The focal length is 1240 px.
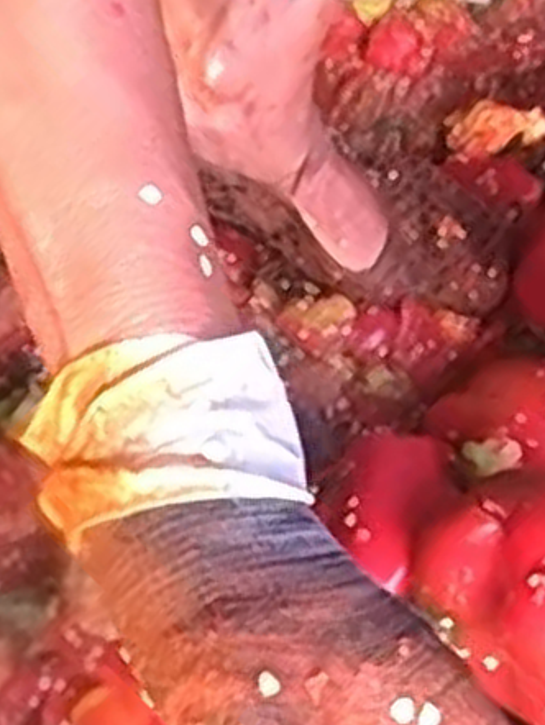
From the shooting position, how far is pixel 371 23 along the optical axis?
728 millimetres

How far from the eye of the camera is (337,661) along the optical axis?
0.786ft

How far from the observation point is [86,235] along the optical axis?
0.281m

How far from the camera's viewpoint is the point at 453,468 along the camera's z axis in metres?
0.493

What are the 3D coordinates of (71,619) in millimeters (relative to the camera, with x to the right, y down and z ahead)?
(-76, 97, 474)

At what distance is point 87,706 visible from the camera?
0.474 m

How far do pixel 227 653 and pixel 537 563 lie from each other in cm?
20.1

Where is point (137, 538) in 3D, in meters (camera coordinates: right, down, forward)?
(-0.027, 0.035, 0.248)

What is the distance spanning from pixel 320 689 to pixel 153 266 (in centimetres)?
10.1

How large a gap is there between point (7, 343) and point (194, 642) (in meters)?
0.374

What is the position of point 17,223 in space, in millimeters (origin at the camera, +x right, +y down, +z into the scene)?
(-60, -33, 290)

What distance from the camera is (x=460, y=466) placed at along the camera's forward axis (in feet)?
1.591

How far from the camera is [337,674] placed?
238 millimetres

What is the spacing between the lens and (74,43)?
0.288 meters

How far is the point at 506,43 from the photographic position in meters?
0.734

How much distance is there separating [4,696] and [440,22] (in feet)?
1.523

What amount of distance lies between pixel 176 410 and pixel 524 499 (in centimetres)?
20.3

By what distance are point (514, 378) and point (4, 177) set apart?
30.0cm
